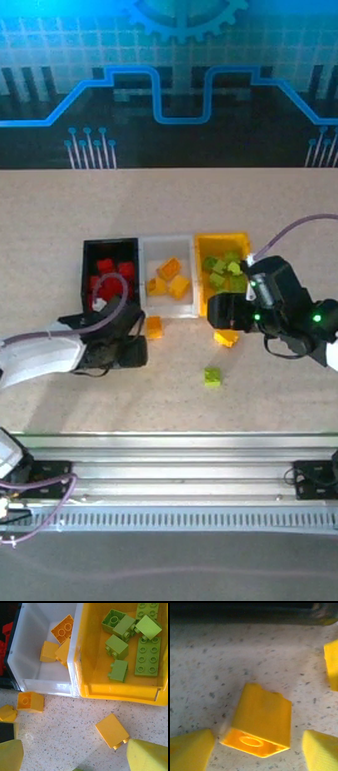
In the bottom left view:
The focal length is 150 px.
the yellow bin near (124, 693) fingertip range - 13 cm
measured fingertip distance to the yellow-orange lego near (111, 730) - 12 cm
